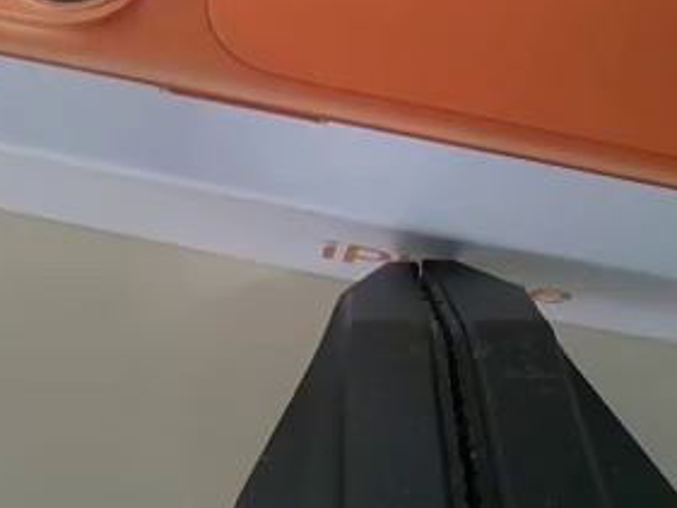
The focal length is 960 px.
Prompt: i need the depth for the point at (471, 225)
Use centimetres.
Response: 8.9

Prompt: Compare the depth of the point at (61, 338) and the point at (644, 123). Which is farther?
Response: point at (61, 338)

Prompt: Estimate depth: the point at (258, 193). Use centimetres.
Response: 8.8

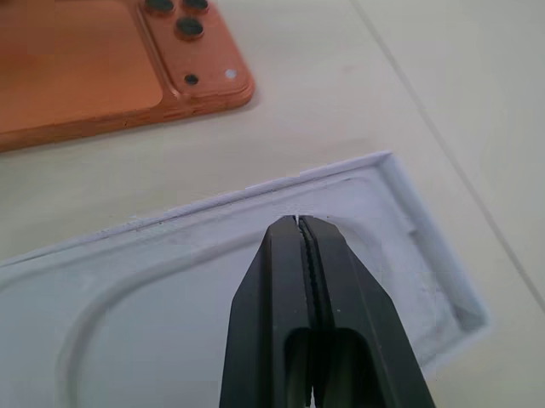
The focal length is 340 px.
Prompt: i need the depth for the point at (70, 280)
Use centimetres.
Response: 11.3

Prompt: Compare the depth of the point at (411, 235) and the point at (207, 216). Which is farther?
Response: point at (411, 235)

Prompt: Estimate depth: the point at (531, 298). Use centimetres.
Response: 19.8

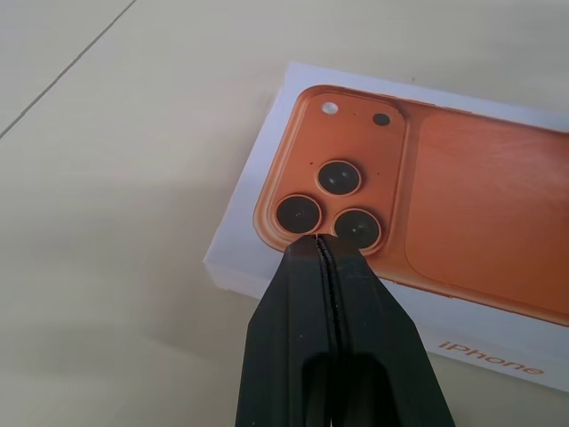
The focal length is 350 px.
Prompt: i need the depth for the point at (307, 238)
Use centimetres.
Response: 9.1

Prompt: Compare the depth of the point at (289, 106) and the point at (501, 316). Which is farther?
Response: point at (289, 106)

Prompt: Estimate depth: the point at (268, 176). Use centimetres.
Response: 12.3

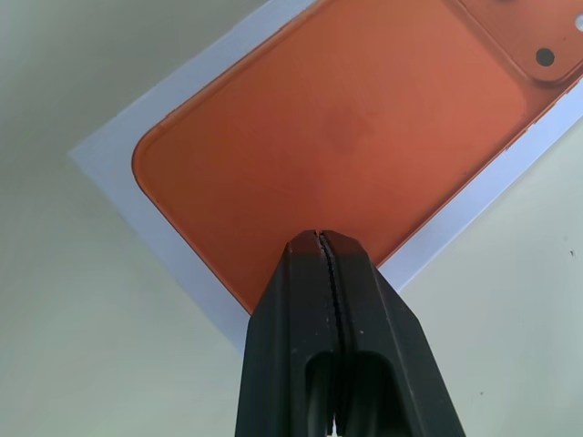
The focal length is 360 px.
Prompt: i need the depth for the point at (385, 176)
Use centimetres.
Response: 10.7

Prompt: Estimate depth: the point at (250, 200). Use centimetres.
Response: 10.0

